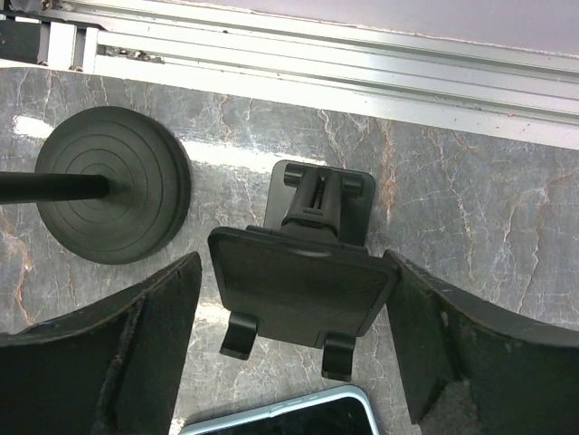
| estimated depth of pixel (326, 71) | 0.266 meters |
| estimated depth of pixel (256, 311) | 0.161 meters |
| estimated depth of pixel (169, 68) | 0.266 meters |
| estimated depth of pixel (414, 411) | 0.111 meters |
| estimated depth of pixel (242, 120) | 0.248 meters |
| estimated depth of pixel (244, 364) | 0.262 meters |
